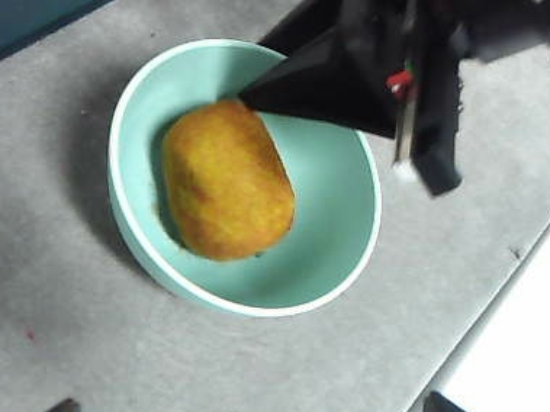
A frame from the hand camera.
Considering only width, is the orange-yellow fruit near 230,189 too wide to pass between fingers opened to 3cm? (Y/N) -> Y
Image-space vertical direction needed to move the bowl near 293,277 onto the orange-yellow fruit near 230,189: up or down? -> Up
